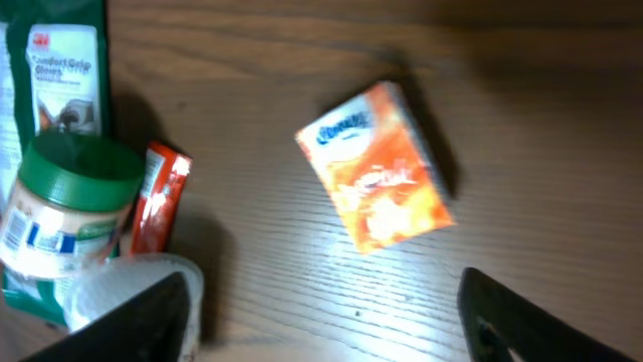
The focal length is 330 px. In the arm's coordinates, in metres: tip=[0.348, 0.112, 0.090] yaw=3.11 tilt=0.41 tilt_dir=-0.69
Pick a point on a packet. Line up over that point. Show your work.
Packet: pixel (360, 145)
Where the gripper would land: (366, 226)
Gap right in the image ≈ -0.003 m
Gap up in the image ≈ 0.040 m
Image right, in the arm's axes = (cos(yaw), sin(yaw)) = (cos(3.11), sin(3.11)) = (-1.000, 0.032)
Image up, in the arm's axes = (-sin(yaw), cos(yaw)) = (-0.032, -1.000)
Move = gap right * image right + gap up * image up = -0.003 * (-1.000, 0.032) + 0.040 * (-0.032, -1.000) = (0.002, -0.040) m
Target = tip + move = (0.348, 0.112) + (0.002, -0.040) = (0.350, 0.072) m
Length of the move = sqrt(0.002^2 + (-0.040)^2) = 0.040 m
Lined up before the move (within 0.02 m)? 0.040 >= 0.02, so no
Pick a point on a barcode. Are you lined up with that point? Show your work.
Barcode: pixel (155, 160)
Where the gripper would land: (366, 226)
Gap right in the image ≈ -0.154 m
Gap up in the image ≈ 0.024 m
Image right, in the arm's axes = (cos(yaw), sin(yaw)) = (cos(3.11), sin(3.11)) = (-1.000, 0.032)
Image up, in the arm's axes = (-sin(yaw), cos(yaw)) = (-0.032, -1.000)
Move = gap right * image right + gap up * image up = -0.154 * (-1.000, 0.032) + 0.024 * (-0.032, -1.000) = (0.153, -0.029) m
Target = tip + move = (0.348, 0.112) + (0.153, -0.029) = (0.501, 0.083) m
Length of the move = sqrt(0.153^2 + (-0.029)^2) = 0.156 m
Lined up (within 0.02 m)? 0.156 >= 0.02, so no
